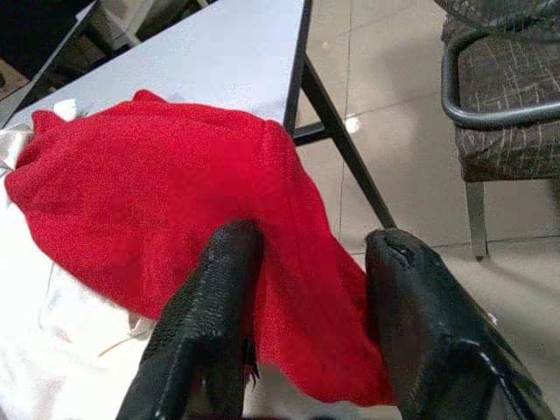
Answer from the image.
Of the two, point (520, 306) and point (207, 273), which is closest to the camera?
point (207, 273)

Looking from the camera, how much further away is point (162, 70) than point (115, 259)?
0.292m

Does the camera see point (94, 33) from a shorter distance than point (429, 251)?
no

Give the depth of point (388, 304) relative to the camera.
0.077m

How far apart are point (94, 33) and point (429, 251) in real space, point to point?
1.147m

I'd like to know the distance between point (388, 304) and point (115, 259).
0.121m

